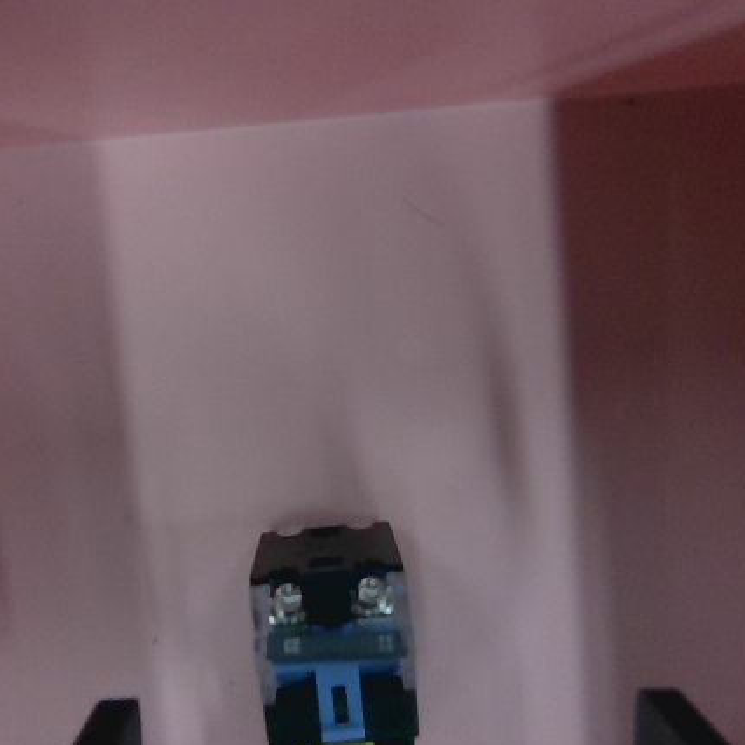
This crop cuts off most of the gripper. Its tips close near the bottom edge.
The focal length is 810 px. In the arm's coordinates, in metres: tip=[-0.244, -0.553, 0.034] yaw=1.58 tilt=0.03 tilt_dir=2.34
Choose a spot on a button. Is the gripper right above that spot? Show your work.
Button: pixel (328, 672)
Where the gripper would land: (383, 713)
Gap right in the image: about -0.011 m
Gap up in the image: about 0.011 m
Image right, in the arm's axes = (cos(yaw), sin(yaw)) = (cos(1.58), sin(1.58)) = (-0.009, 1.000)
Image up, in the arm's axes = (-sin(yaw), cos(yaw)) = (-1.000, -0.009)
Move = gap right * image right + gap up * image up = -0.011 * (-0.009, 1.000) + 0.011 * (-1.000, -0.009) = (-0.011, -0.011) m
Goal = tip + move = (-0.244, -0.553) + (-0.011, -0.011) = (-0.255, -0.564) m
Distance to move = sqrt((-0.011)^2 + (-0.011)^2) = 0.016 m
Lined up (within 0.02 m)? 0.016 < 0.02, so yes
